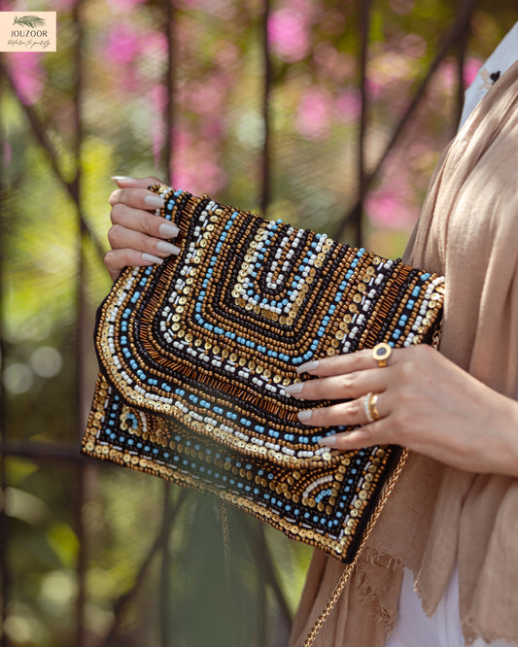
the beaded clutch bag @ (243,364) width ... 10.4 inches
